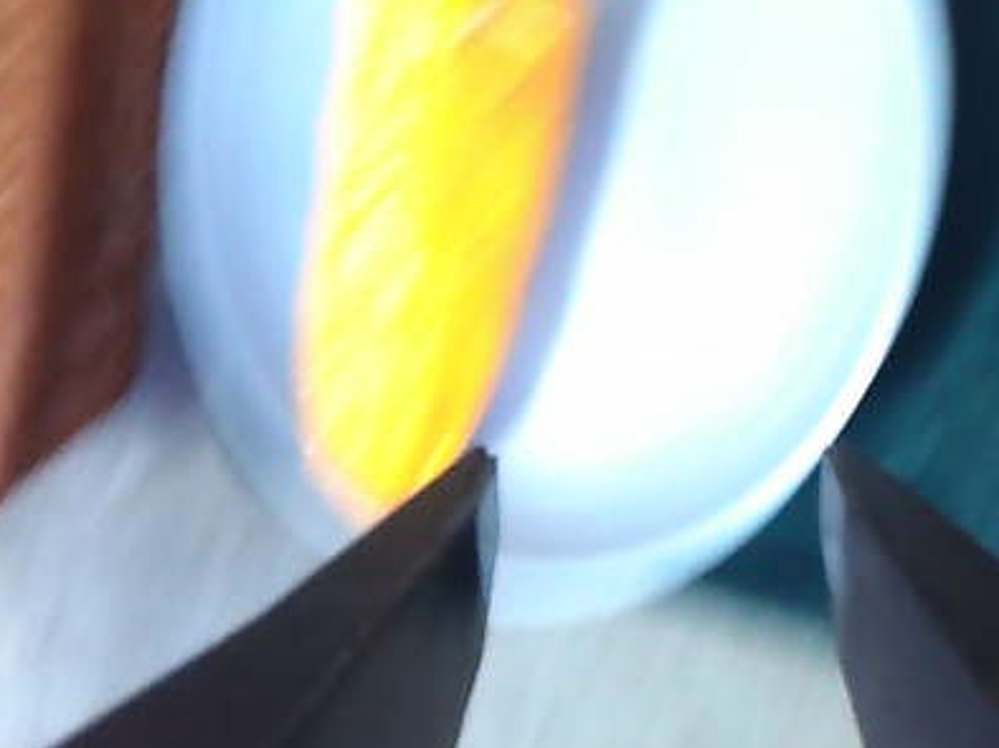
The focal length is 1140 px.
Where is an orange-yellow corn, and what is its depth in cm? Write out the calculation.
Position in the image: (465, 19)
Opposite edges: (319, 190), (544, 226)
Span in the image = √((544 - 319)² + (226 - 190)²) = 228 px
Real span ≈ 4.7 cm
Depth = focal length · real span / span in the image = 1140 · 4.7 / 228 = 23.5 cm
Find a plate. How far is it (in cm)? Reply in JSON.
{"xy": [728, 267], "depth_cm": 23.6}
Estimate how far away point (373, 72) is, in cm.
22.7
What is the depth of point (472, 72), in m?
0.221
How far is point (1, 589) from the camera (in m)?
0.369
